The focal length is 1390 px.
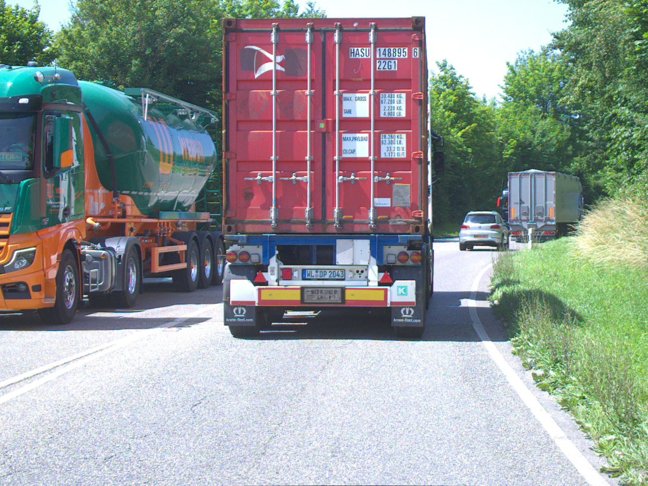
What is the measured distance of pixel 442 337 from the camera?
55.1 ft

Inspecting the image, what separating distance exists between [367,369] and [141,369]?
7.13 ft

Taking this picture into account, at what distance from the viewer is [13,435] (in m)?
9.44

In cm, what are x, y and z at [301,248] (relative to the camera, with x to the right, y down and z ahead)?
(-28, 7, 1713)

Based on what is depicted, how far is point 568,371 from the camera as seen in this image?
39.6ft

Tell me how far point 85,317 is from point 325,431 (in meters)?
11.0

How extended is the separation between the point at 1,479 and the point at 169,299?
16.6 meters

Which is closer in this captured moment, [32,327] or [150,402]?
[150,402]

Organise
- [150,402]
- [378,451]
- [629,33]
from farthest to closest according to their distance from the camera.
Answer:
[629,33] > [150,402] > [378,451]

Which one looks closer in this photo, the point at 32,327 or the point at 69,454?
the point at 69,454

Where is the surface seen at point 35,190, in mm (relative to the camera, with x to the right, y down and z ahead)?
(-3882, -705, 18744)

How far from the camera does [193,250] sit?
1091 inches

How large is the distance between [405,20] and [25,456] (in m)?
8.64

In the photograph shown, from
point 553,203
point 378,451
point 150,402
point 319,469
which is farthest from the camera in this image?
point 553,203

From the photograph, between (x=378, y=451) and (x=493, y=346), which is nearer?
(x=378, y=451)

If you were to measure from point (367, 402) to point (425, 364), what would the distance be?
2.88m

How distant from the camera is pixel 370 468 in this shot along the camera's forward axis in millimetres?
8145

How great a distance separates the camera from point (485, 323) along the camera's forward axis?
62.4 ft

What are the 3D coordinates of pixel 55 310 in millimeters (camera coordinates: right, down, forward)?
(-4233, 1056, 21952)

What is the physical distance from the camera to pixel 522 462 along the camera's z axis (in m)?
8.51

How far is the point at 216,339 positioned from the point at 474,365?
3623 millimetres

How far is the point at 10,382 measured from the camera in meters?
12.3

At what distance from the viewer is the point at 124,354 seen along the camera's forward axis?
14803 mm
